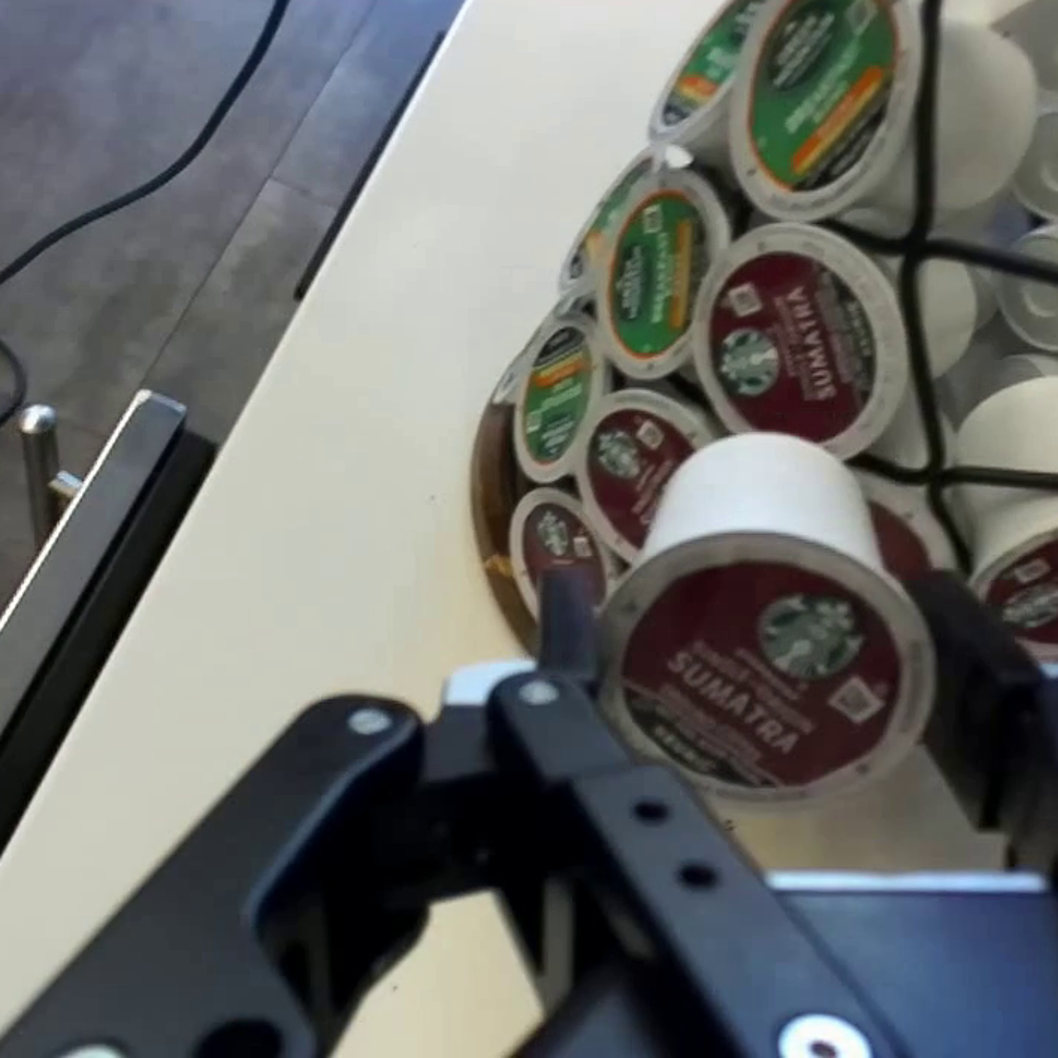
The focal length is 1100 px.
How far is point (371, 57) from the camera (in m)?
1.577
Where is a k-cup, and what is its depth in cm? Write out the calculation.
Position in the image: (765, 634)
Opposite edges: (642, 556), (928, 705)
Apparent size = sqrt((928 - 642)**2 + (705 - 556)**2) = 322 px
True size ~ 4.5 cm
Depth = focal length * true size / apparent size = 1100 * 4.5 / 322 = 15.4 cm
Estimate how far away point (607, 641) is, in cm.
15.8
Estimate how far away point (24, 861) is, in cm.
29.5
